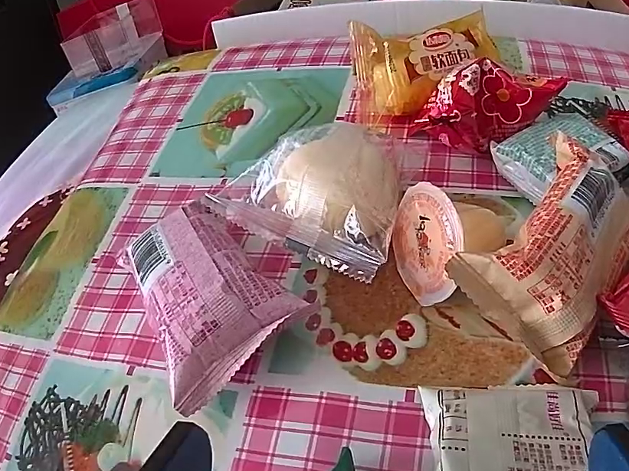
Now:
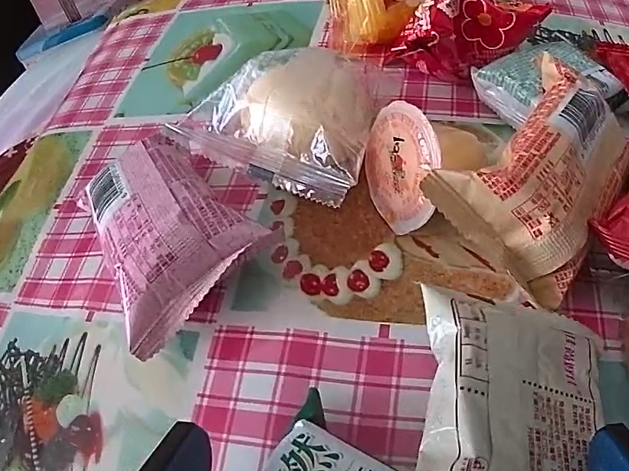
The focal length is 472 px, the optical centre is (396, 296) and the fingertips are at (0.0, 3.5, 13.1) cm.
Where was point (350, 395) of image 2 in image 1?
[379, 454]
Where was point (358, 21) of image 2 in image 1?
[384, 94]
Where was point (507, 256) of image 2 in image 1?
[523, 329]
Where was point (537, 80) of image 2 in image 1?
[552, 156]
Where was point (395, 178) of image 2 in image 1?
[421, 254]
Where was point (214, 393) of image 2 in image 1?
[252, 448]
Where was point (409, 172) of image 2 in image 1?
[434, 250]
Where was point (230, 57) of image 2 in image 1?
[262, 123]
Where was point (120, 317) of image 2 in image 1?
[162, 374]
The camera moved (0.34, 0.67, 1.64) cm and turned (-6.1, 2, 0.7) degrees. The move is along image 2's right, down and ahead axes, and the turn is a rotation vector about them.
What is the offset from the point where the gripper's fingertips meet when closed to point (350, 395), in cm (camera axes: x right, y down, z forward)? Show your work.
In image 1: (379, 454)
Lens distortion: small
With the camera's turn undone = (379, 454) rotated by (6.1, -2, -0.7) degrees = (365, 400)
Shift in x = 365 − 350 = 15 px
Pixels from centre = 365 − 396 = -31 px
Depth = (focal length × move right − pixels from centre × move ahead) / shift = (472 × 0.34 − (-31) × 1.64) / 15 = (160.48 − (-50.84)) / 15 = 211.32 / 15 = 14.1 cm
Right of the camera = (x − centre x) × depth / focal length = (350 − 396) × 14.1 / 472 = -1.4 cm
Down from the camera = (y − centre y) × depth / focal length = (395 − 296) × 14.1 / 472 = 3.0 cm
Offset = (right, down, depth) − fingertips = (-1.4, 3.0, 14.1) − (0.0, 3.5, 13.1) = (-1.4, -0.5, 1.0) cm
Is that point where the fingertips would close? maybe
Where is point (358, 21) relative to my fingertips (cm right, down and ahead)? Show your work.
In image 1: (384, 94)
Lens distortion: too large to triangulate
Estimated depth ≈ 22.9 cm
Right of the camera ≈ -2.1 cm
Down from the camera ≈ -15.2 cm
Offset = (right, down, depth) − fingertips = (-2.1, -15.2, 22.9) − (0.0, 3.5, 13.1) = (-2.1, -18.7, 9.8) cm
Is that point where the fingertips would close? no
